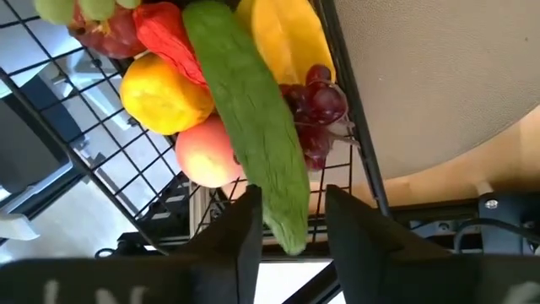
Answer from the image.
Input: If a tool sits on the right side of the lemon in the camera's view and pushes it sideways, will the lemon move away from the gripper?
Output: yes
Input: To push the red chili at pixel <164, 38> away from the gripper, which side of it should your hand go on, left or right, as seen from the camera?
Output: right
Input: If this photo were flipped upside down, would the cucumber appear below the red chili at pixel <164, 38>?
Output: no
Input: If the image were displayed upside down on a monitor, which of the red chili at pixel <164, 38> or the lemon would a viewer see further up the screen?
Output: the lemon
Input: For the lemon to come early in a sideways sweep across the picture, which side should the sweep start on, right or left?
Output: left
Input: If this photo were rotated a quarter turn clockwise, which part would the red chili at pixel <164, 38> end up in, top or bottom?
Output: top
